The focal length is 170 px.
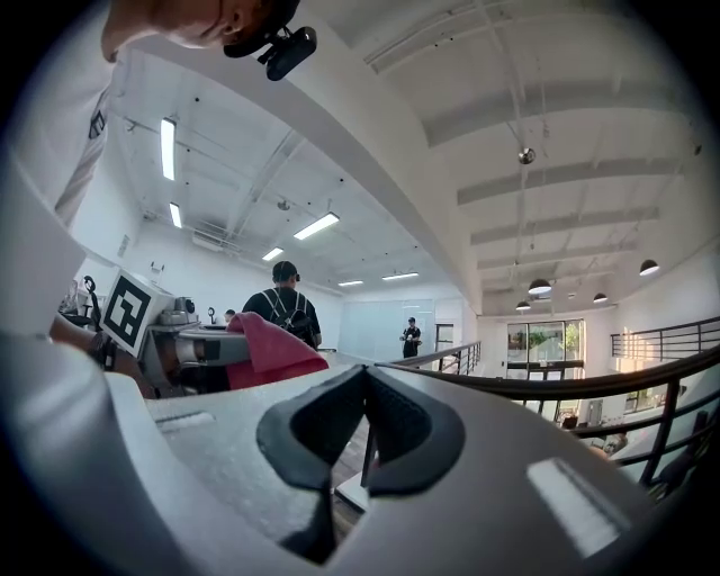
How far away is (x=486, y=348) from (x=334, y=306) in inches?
274.10

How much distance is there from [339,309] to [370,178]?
276.30 inches

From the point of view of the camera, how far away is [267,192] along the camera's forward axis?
9.851 ft

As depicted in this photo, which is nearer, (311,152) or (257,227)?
(311,152)

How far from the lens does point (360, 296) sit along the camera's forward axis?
730.8 centimetres

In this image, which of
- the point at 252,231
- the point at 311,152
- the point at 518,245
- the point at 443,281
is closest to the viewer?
the point at 311,152

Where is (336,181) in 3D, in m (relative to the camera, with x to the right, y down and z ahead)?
(-0.532, -1.877, 2.802)

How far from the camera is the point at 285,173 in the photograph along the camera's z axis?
8.394 ft

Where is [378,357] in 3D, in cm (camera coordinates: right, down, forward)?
(46.1, 269.9, 602.0)

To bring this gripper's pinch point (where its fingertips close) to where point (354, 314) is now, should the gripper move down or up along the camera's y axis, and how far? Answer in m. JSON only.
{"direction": "down", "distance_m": 1.228}

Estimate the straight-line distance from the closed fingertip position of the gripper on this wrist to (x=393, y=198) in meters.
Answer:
1.29

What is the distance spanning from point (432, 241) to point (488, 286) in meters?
6.21

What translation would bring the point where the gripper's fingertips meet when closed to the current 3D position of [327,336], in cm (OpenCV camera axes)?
(-164.3, 221.2, 696.7)

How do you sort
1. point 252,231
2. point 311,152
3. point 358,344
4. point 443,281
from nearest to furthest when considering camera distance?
1. point 311,152
2. point 252,231
3. point 443,281
4. point 358,344

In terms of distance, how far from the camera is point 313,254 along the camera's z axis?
238.89 inches

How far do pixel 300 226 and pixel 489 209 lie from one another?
181.08 inches

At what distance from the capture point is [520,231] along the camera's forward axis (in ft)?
10.37

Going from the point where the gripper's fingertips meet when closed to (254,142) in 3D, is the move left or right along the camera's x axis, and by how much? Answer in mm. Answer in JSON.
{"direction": "left", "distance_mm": 1627}

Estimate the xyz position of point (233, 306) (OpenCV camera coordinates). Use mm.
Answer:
(-4294, 712, 4669)

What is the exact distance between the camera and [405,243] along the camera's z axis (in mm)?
4810

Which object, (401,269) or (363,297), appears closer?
(401,269)

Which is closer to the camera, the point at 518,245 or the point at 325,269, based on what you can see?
the point at 518,245

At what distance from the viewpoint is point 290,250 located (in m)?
5.75

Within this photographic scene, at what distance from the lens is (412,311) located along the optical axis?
5.76 meters

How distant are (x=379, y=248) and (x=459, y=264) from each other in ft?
10.01

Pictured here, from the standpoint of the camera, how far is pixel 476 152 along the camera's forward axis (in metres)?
1.91

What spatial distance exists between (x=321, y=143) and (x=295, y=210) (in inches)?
130.73
